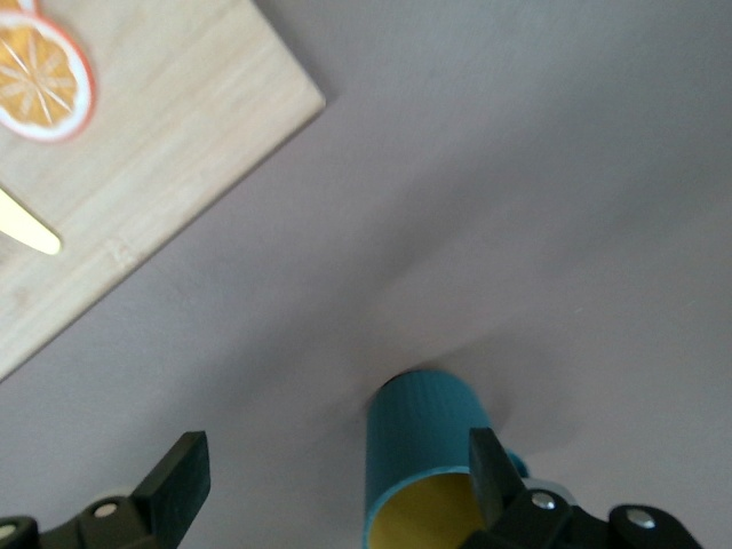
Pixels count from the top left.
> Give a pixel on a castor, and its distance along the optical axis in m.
Castor not visible.
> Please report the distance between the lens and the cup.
0.206 meters.
